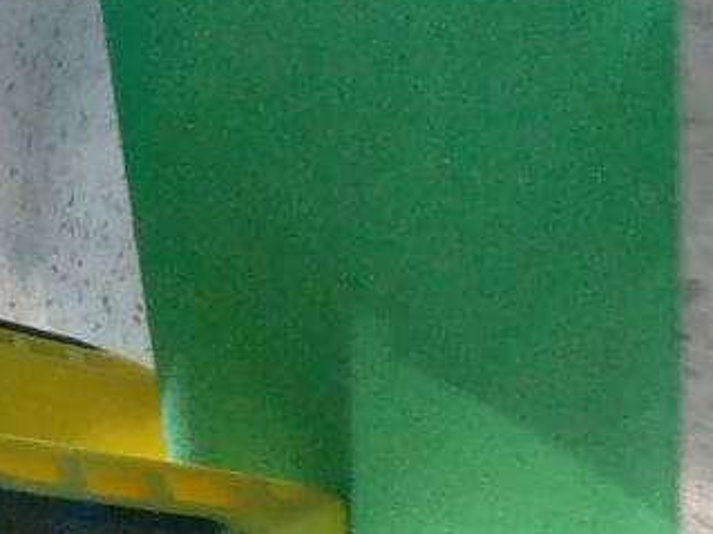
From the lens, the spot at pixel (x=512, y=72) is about 11 cm away.
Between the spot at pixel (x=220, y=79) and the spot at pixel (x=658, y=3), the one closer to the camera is the spot at pixel (x=658, y=3).
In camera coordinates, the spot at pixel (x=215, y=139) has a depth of 14 cm.
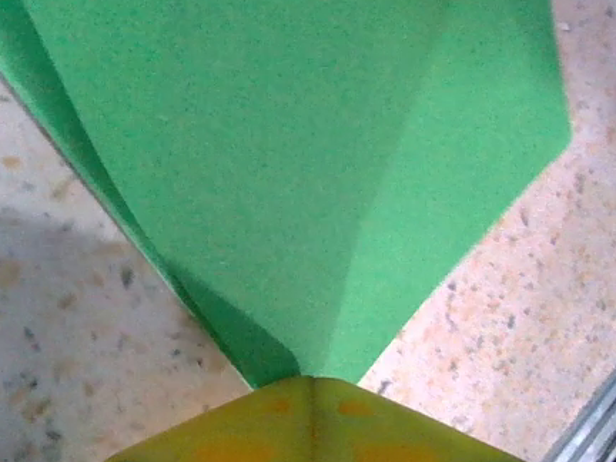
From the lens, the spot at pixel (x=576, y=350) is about 19 cm away.
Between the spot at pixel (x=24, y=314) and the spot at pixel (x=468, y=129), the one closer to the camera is the spot at pixel (x=24, y=314).
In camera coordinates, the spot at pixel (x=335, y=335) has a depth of 10 cm.
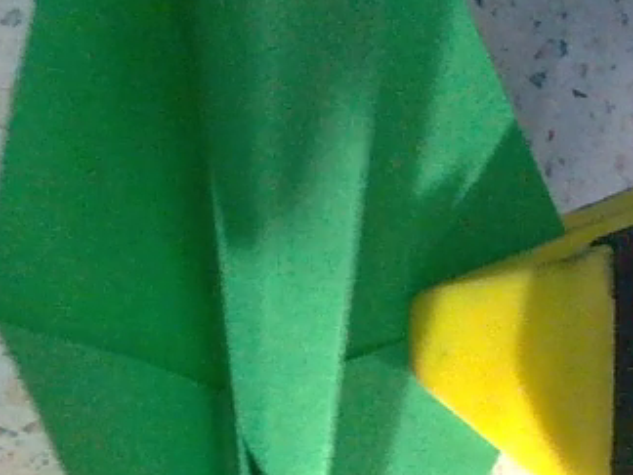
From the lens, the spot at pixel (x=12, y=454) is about 11 cm away.
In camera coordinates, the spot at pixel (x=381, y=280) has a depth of 12 cm.
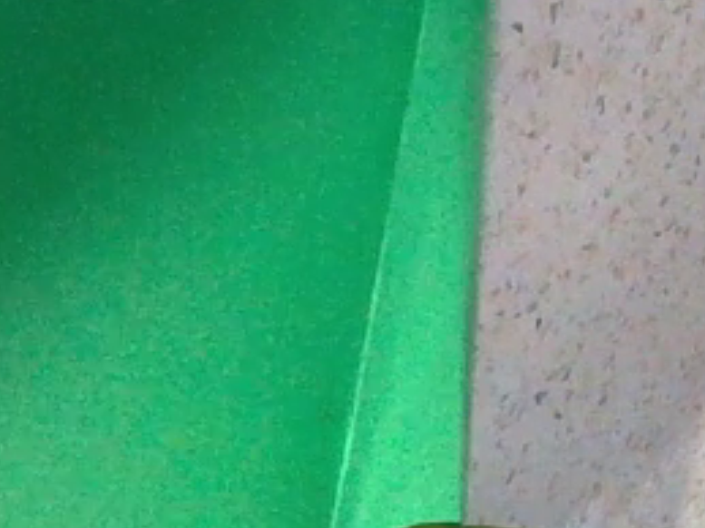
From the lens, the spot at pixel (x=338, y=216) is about 14 cm away.
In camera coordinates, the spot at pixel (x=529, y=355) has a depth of 22 cm.
